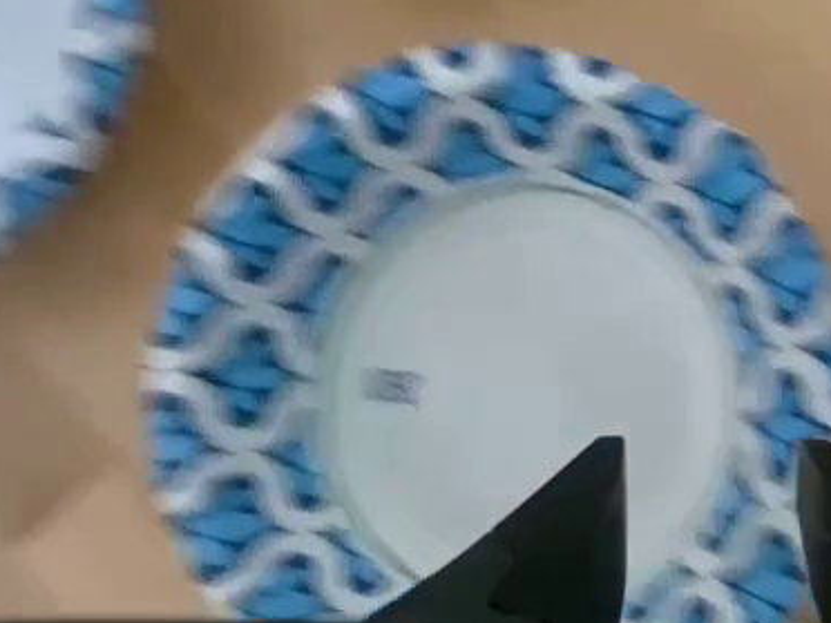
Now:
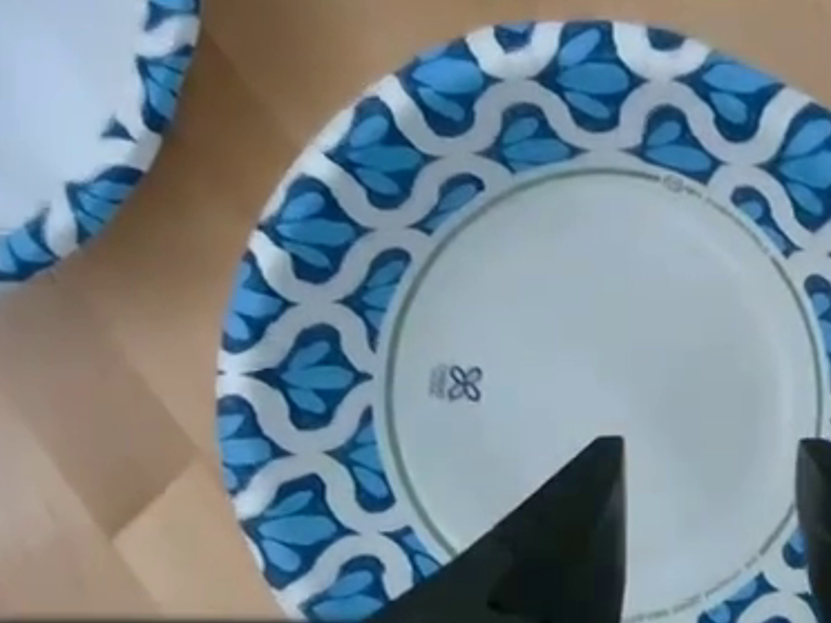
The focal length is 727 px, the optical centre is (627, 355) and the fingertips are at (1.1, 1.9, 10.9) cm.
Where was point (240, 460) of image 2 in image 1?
[172, 456]
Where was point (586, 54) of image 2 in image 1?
[522, 76]
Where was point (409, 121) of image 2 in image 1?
[352, 130]
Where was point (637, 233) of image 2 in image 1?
[570, 246]
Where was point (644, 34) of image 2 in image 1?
[575, 60]
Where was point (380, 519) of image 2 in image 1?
[313, 518]
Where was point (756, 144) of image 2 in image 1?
[676, 163]
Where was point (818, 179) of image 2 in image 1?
[733, 196]
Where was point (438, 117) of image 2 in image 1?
[381, 127]
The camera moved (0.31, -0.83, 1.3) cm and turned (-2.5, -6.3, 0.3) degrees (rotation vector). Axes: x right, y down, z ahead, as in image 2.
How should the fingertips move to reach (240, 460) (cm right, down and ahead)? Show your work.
In image 1: (172, 456)
Lens distortion: small
With the camera's turn undone = (172, 456) rotated by (2.5, 6.3, -0.3) degrees = (279, 421)
Shift in x = 279 - 240 = 39 px
Pixels from centre = 279 - 627 = -348 px
Depth = (focal length * move right - pixels from centre * move ahead) / shift = (727 * 0.31 - (-348) * 1.3) / 39 = (225.37 - (-452.4)) / 39 = 677.77 / 39 = 17.4 cm
Right of the camera = (x - centre x) * depth / focal length = (240 - 627) * 17.4 / 727 = -9.3 cm
Down from the camera = (y - centre y) * depth / focal length = (460 - 355) * 17.4 / 727 = 2.5 cm
Offset = (right, down, depth) - fingertips = (-9.3, 2.5, 17.4) - (1.1, 1.9, 10.9) = (-10.4, 0.6, 6.5) cm
Would closing now pinch that exact spot? no
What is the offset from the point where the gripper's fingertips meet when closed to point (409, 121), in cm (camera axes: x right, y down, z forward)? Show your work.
In image 1: (352, 130)
Lens distortion: small
With the camera's turn undone = (352, 130) rotated by (2.5, 6.3, -0.3) degrees = (436, 104)
Shift in x = 436 - 409 = 27 px
Pixels from centre = 436 - 627 = -191 px
Depth = (focal length * move right - pixels from centre * move ahead) / shift = (727 * 0.31 - (-191) * 1.3) / 27 = (225.37 - (-248.3)) / 27 = 473.67 / 27 = 17.5 cm
Right of the camera = (x - centre x) * depth / focal length = (409 - 627) * 17.5 / 727 = -5.2 cm
Down from the camera = (y - centre y) * depth / focal length = (121 - 355) * 17.5 / 727 = -5.6 cm
Offset = (right, down, depth) - fingertips = (-5.2, -5.6, 17.5) - (1.1, 1.9, 10.9) = (-6.3, -7.5, 6.6) cm
Would closing now pinch that exact spot? no
